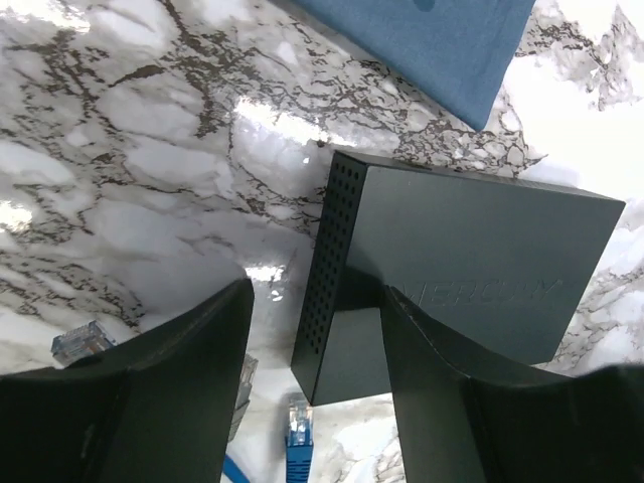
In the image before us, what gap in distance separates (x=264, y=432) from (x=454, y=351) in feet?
0.447

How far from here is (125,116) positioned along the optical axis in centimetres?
11.4

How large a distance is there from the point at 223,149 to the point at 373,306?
3.12 inches

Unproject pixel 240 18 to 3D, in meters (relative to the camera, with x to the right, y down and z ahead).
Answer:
(-0.025, -0.068, 0.117)

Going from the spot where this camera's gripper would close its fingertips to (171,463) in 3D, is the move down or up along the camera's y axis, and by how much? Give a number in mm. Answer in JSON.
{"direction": "down", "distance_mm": 28}

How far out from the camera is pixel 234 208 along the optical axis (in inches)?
5.49

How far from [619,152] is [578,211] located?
72 millimetres

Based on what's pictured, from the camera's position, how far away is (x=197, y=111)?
12.2cm

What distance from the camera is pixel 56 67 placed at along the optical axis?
10.4 centimetres

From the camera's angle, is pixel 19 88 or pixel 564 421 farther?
pixel 19 88

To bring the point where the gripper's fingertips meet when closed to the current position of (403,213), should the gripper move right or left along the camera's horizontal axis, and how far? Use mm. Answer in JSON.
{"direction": "right", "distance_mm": 35}

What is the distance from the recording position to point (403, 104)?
0.498 ft

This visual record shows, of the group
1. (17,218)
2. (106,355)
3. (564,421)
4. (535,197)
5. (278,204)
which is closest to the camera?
(564,421)

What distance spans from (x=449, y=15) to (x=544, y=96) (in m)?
0.079

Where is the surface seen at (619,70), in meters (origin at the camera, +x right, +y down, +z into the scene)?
(0.149, -0.088, 0.197)

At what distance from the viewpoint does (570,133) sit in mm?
199

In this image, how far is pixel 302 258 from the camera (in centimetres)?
15.9

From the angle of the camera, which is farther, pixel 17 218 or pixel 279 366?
pixel 279 366

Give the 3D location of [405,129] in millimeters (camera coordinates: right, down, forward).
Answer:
(32, -47, 156)

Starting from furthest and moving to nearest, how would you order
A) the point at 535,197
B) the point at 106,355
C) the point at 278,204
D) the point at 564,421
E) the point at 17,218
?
the point at 535,197 > the point at 278,204 > the point at 17,218 > the point at 106,355 > the point at 564,421

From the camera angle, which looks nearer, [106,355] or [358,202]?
[106,355]

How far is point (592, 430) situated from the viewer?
0.037 m

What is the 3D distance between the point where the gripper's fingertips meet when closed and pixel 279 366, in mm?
46

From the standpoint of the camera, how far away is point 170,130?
12.1cm

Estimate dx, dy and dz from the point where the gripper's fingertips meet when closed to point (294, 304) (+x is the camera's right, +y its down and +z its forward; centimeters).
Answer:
(-0.6, 0.6, 1.7)

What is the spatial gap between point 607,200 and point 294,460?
0.645ft

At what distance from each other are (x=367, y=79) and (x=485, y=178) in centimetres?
6.5
